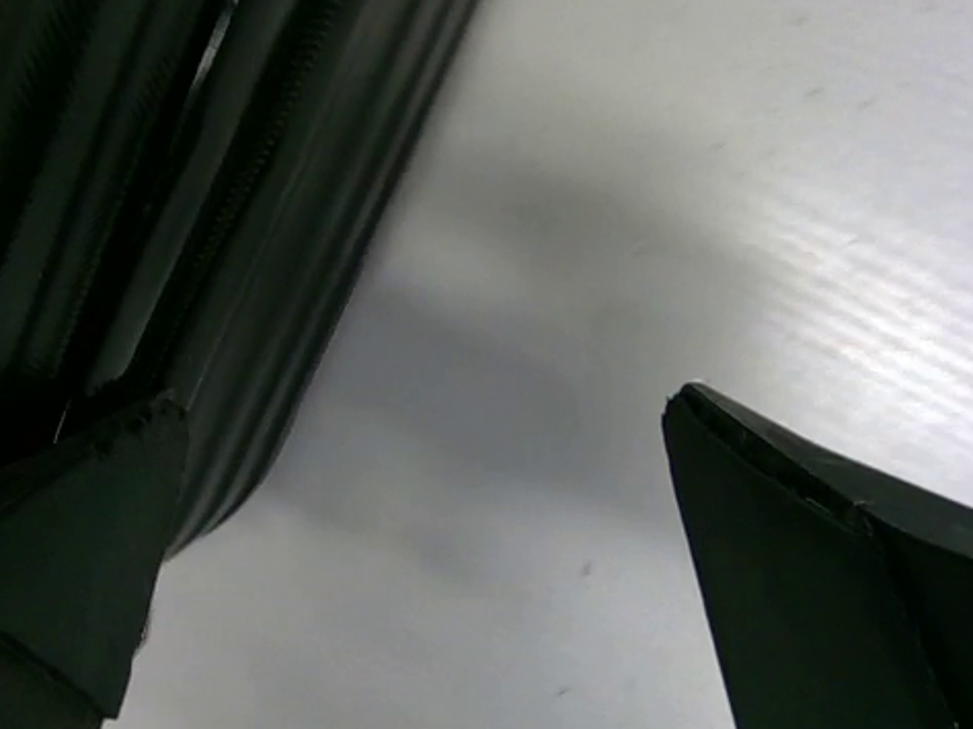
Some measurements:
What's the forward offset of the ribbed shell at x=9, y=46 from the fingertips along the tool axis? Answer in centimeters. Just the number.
1.0
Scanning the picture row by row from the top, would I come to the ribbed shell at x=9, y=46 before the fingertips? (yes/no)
yes
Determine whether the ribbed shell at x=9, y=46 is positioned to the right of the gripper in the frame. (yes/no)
no
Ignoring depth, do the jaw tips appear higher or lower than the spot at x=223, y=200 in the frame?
lower
